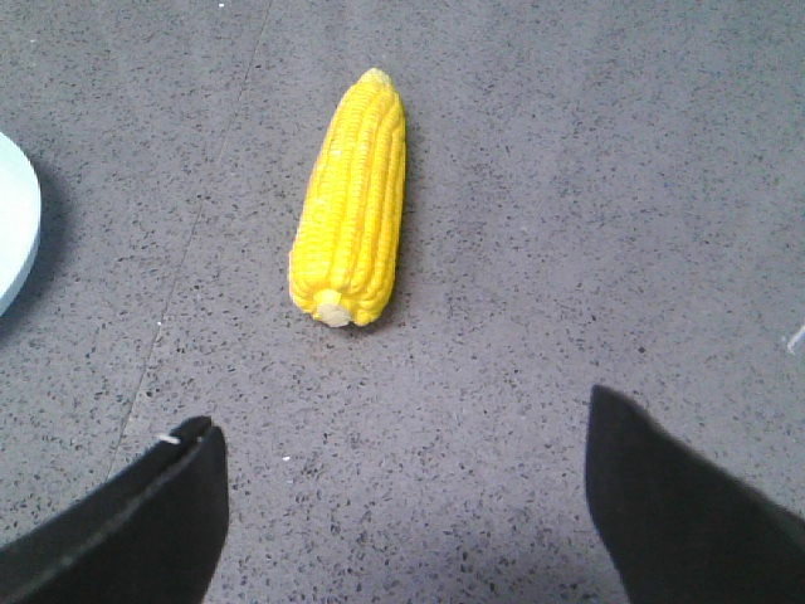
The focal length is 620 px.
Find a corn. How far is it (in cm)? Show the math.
Pixel: (347, 233)
Endpoints: (307, 192), (402, 203)
Size in the image = √((402 − 307)² + (203 − 192)²) = 96 px
True size ≈ 4.8 cm
Depth = focal length × true size / size in the image = 620 × 4.8 / 96 = 31.0 cm
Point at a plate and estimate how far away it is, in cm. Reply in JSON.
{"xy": [20, 204], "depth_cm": 33.4}
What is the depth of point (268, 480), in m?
0.262
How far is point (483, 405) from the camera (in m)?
0.285
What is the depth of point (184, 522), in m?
0.096
